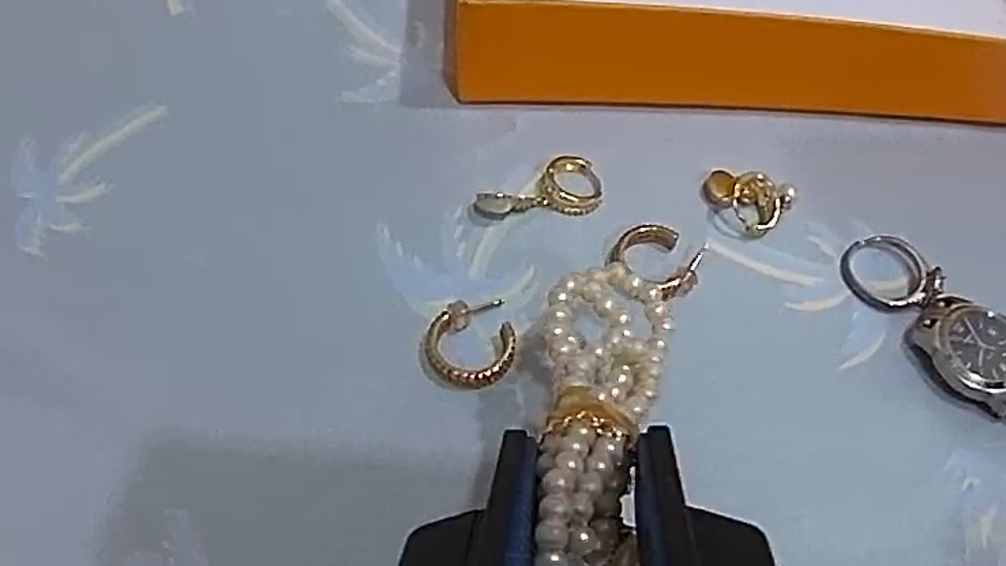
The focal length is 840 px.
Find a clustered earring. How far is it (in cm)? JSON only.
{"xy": [749, 199], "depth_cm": 19.9}
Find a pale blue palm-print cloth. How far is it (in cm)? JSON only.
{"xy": [40, 169], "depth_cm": 18.1}
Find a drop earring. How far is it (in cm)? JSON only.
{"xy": [551, 186], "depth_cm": 19.2}
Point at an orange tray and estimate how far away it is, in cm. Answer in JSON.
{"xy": [789, 60], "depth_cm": 20.6}
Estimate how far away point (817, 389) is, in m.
0.170
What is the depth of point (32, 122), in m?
0.191
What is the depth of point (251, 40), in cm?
21.9
